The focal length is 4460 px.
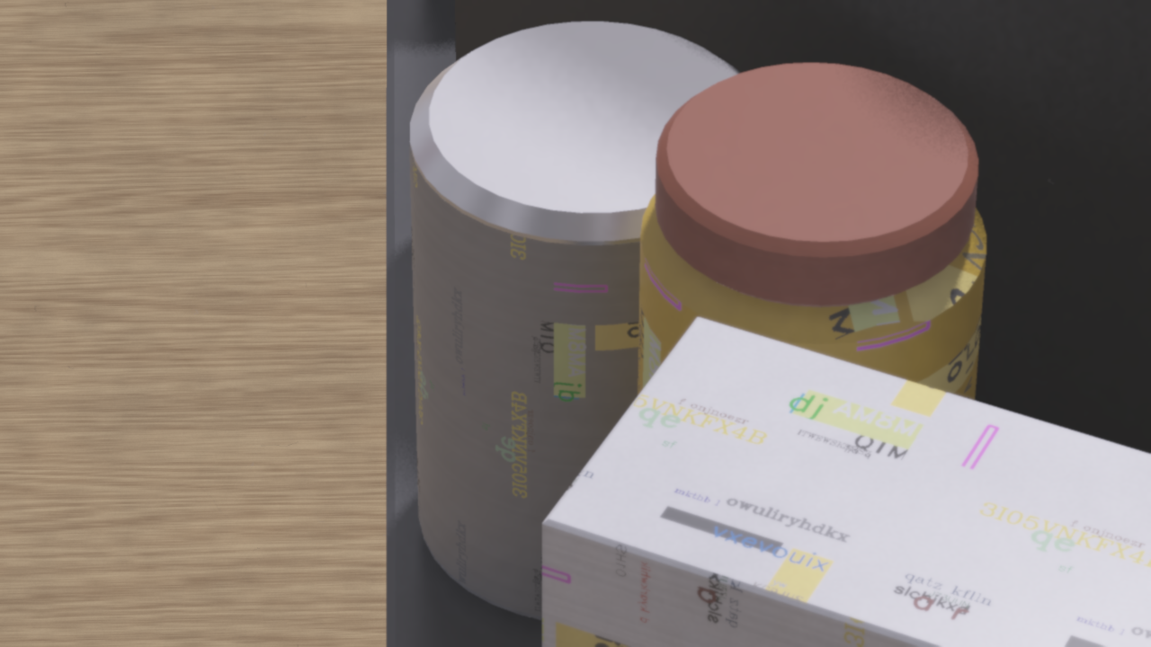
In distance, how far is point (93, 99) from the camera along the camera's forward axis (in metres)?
2.51

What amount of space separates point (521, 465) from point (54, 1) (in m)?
1.71

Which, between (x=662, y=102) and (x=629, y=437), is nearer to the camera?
(x=629, y=437)

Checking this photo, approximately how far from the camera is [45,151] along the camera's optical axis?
2.47 m

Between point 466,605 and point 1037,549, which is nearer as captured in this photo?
point 1037,549

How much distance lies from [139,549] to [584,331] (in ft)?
4.40

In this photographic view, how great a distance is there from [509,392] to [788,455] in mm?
169

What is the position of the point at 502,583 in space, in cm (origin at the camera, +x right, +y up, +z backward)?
(-1.5, -5.5, -94.0)

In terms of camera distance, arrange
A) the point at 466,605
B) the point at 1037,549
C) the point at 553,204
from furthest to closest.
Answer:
1. the point at 466,605
2. the point at 553,204
3. the point at 1037,549

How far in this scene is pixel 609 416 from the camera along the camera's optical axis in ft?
2.97

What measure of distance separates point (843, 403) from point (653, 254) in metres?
0.08

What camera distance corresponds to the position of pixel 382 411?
7.527 ft

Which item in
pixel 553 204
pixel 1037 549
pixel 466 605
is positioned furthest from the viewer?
pixel 466 605

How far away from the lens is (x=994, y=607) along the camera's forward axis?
0.71 meters

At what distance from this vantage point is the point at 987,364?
3.104 feet

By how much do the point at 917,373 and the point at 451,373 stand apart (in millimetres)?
128

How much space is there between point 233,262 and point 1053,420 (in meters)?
1.48

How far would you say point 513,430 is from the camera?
2.991 ft

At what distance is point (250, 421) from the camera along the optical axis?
228.7cm

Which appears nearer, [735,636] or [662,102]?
[735,636]

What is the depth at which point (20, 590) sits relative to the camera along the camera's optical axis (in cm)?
218.6

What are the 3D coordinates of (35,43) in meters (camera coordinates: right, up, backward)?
(-0.309, 0.160, -2.550)

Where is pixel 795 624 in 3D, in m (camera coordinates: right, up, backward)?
(0.035, -0.049, -0.719)
